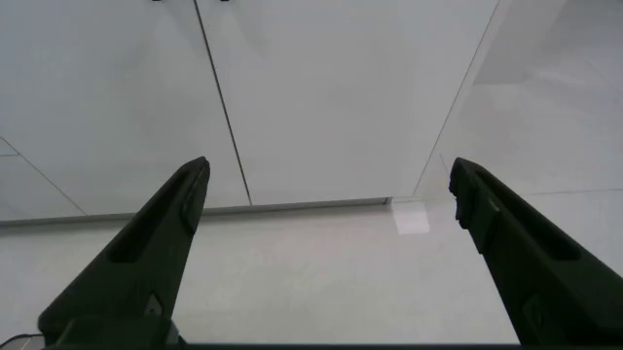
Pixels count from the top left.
Operator: Say whether the cabinet doors @ [321, 87] is located less than 24 cm from the camera that shot this.
(1) No (2) Yes
Robot: (1)
Operator: For this image, determine the depth of the point at [455, 36].
(1) 314 cm (2) 163 cm (3) 85 cm (4) 44 cm
Robot: (4)
Operator: camera to the point at [339, 83] distance pls
(1) 99 cm (2) 12 cm (3) 49 cm (4) 24 cm
Robot: (3)
